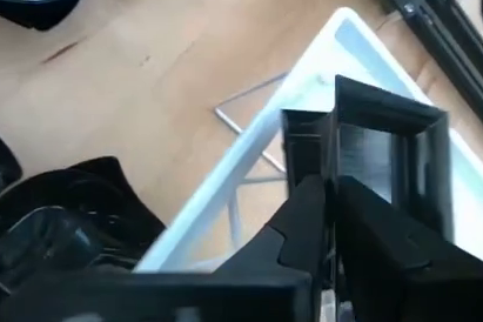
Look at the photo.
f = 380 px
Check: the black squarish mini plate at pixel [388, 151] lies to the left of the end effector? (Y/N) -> N.
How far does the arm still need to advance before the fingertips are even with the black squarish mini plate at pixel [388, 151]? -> Approximately 1.9 centimetres.
